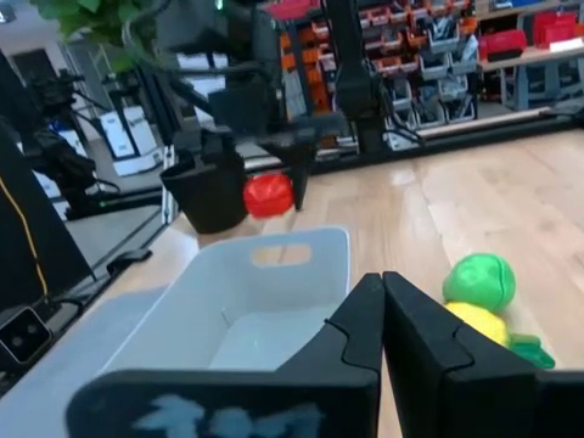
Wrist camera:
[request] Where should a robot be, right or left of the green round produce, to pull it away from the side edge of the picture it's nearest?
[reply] Left.
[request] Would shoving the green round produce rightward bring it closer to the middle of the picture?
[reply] No.
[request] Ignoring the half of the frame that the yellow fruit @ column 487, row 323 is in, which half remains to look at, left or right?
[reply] Left.
